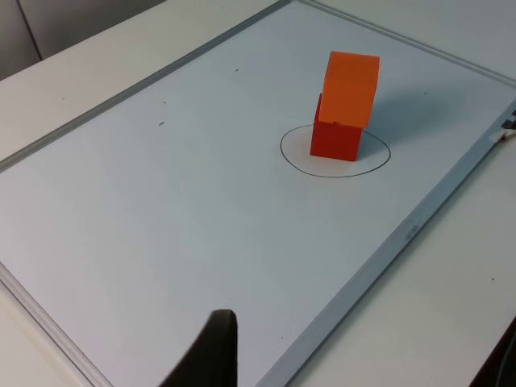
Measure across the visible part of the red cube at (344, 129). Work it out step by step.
Physical size ≈ 4.9 cm
Edge pixels: (314, 124), (361, 133)
Size in pixels = sqrt((361 - 314)^2 + (133 - 124)^2) = 48 px
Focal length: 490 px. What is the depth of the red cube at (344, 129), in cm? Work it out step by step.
Depth = focal length * physical size / size in pixels = 490 * 4.9 / 48 = 50.0 cm
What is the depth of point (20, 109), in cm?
62.5
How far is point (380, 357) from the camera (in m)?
0.40
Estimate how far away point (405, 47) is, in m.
0.68
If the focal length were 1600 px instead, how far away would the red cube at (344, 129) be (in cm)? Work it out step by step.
Depth = focal length * physical size / size in pixels = 1600 * 4.9 / 48 = 163.3 cm
